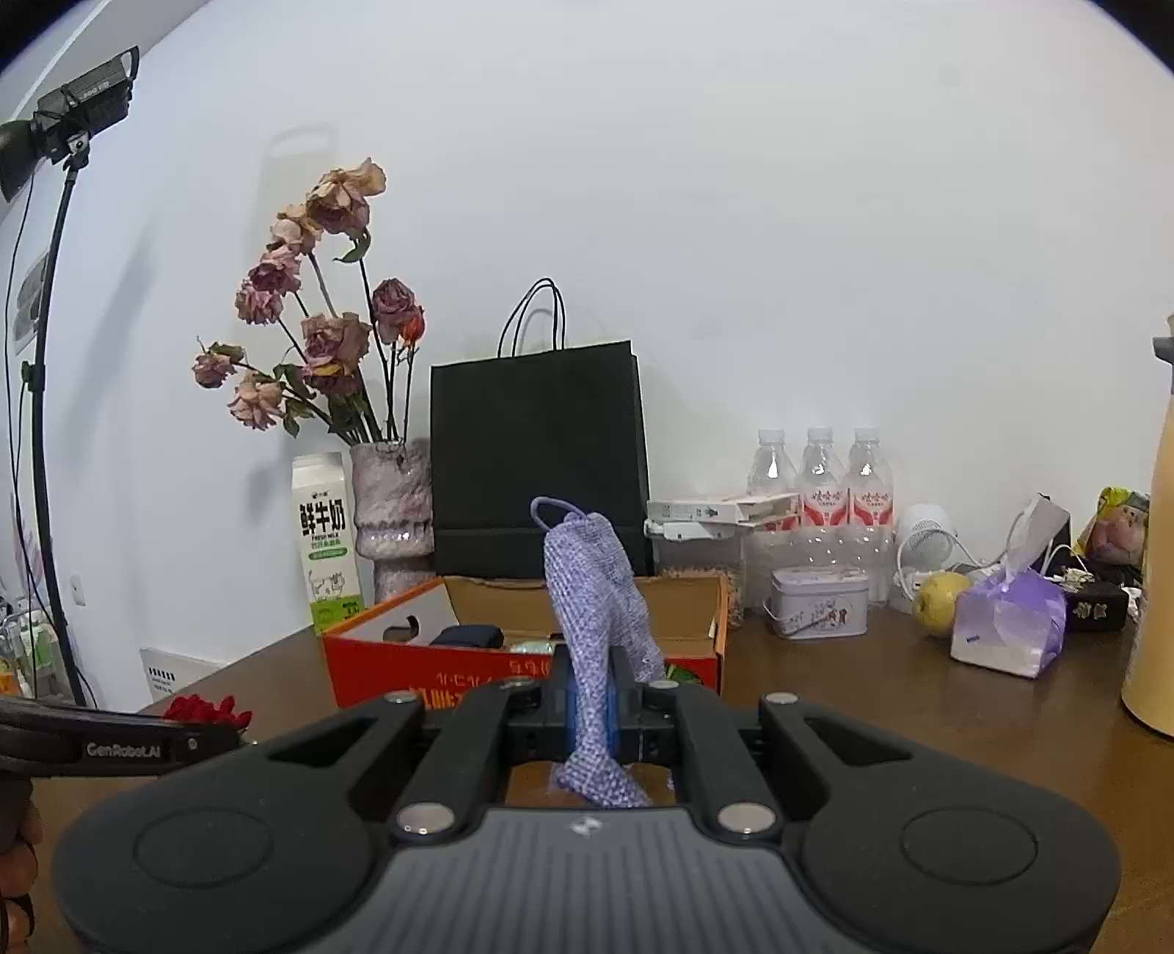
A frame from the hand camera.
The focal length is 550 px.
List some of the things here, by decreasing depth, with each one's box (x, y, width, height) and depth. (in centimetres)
plastic water bottle: [747, 429, 51, 101], 63.0 cm
stone flower vase: [351, 438, 83, 164], 63.0 cm
milk carton: [292, 453, 71, 181], 62.2 cm
black paper bag: [431, 341, 221, 237], 60.5 cm
plastic water bottle: [798, 427, 50, 99], 59.9 cm
plastic water bottle: [847, 428, 47, 99], 59.1 cm
dried rose bouquet: [192, 159, 233, 286], 54.0 cm
white tin box: [764, 567, 105, 73], 53.5 cm
red flower: [400, 306, 25, 40], 49.7 cm
yellow fruit: [912, 572, 59, 64], 46.8 cm
red cardboard box: [322, 575, 407, 133], 39.7 cm
purple tissue pack: [951, 569, 115, 110], 36.6 cm
red flower: [162, 694, 90, 38], 19.7 cm

